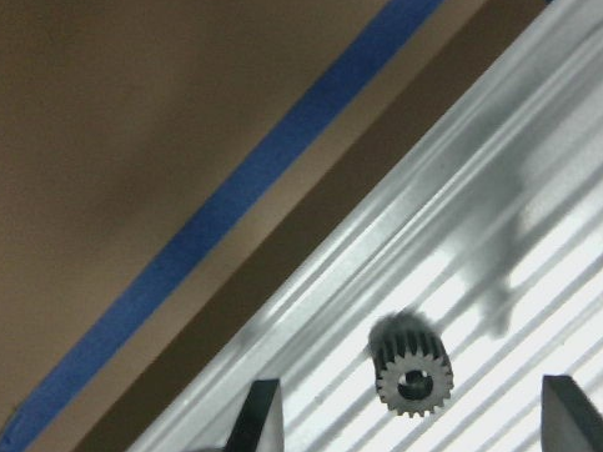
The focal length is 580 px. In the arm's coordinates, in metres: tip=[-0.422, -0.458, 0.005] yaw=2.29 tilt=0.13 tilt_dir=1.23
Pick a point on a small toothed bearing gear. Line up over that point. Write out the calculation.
Small toothed bearing gear: at (410, 356)
Spot straight below the gripper: (409, 402)
Error right in the picture ~ 0.000 m
Error up in the picture ~ 0.015 m
Picture right, in the arm's axes = (cos(yaw), sin(yaw)) = (cos(2.29), sin(2.29)) = (-0.659, 0.752)
Picture up, in the arm's axes = (-sin(yaw), cos(yaw)) = (-0.752, -0.659)
Move = error right * picture right + error up * picture up = 0.000 * (-0.659, 0.752) + 0.015 * (-0.752, -0.659) = (-0.011, -0.010) m
New position = tip + move = (-0.422, -0.458) + (-0.011, -0.010) = (-0.433, -0.468) m
Distance to move = sqrt((-0.011)**2 + (-0.010)**2) = 0.015 m
Lined up to begin with (within 0.02 m)? 0.015 < 0.02, so yes
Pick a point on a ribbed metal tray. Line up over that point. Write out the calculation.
Ribbed metal tray: at (571, 225)
Spot straight below the gripper: (409, 402)
Error right in the picture ~ 0.046 m
Error up in the picture ~ 0.046 m
Picture right, in the arm's axes = (cos(yaw), sin(yaw)) = (cos(2.29), sin(2.29)) = (-0.659, 0.752)
Picture up, in the arm's axes = (-sin(yaw), cos(yaw)) = (-0.752, -0.659)
Move = error right * picture right + error up * picture up = 0.046 * (-0.659, 0.752) + 0.046 * (-0.752, -0.659) = (-0.065, 0.004) m
New position = tip + move = (-0.422, -0.458) + (-0.065, 0.004) = (-0.487, -0.454) m
Distance to move = sqrt((-0.065)**2 + 0.004**2) = 0.065 m
Lined up to begin with (within 0.02 m)? 0.065 >= 0.02, so no
